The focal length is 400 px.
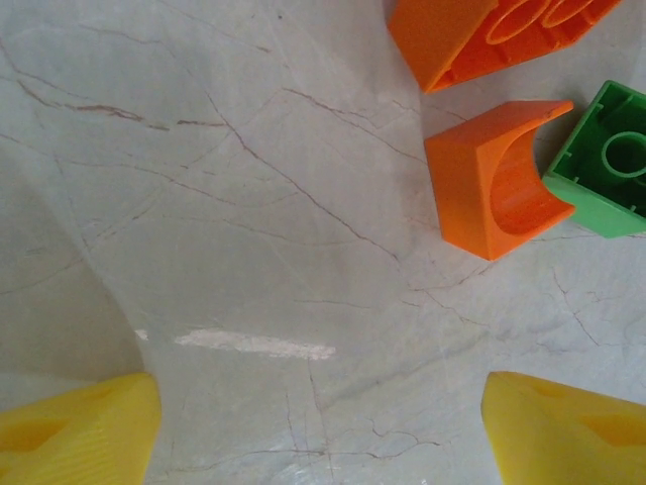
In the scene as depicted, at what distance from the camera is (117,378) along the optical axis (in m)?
0.09

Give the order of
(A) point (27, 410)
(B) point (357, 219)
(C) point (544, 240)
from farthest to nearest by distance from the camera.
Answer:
(C) point (544, 240)
(B) point (357, 219)
(A) point (27, 410)

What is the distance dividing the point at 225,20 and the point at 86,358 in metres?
0.08

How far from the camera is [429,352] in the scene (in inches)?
5.18

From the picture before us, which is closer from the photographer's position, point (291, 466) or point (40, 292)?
point (40, 292)

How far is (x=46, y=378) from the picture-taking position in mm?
85

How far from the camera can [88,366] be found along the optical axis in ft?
0.29

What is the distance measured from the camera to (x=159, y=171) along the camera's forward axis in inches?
3.22

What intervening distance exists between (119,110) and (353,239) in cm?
6.2

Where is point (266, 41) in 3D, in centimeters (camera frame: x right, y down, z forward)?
(-1.1, -4.2, 8.2)

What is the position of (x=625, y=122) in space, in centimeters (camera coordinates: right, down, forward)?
(9.0, -3.5, 11.4)

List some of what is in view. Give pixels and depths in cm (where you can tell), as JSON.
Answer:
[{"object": "bigger orange brick", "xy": [473, 30]}, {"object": "green hollow brick", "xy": [606, 167], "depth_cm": 11.0}, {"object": "orange arch brick", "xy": [486, 187], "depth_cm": 9.4}]

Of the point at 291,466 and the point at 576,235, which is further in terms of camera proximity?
the point at 576,235

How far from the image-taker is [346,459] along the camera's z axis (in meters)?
0.13

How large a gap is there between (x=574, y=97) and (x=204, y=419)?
0.476 ft

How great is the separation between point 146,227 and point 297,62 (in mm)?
48

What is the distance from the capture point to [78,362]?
8.7 cm

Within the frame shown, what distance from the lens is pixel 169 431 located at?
0.333 feet
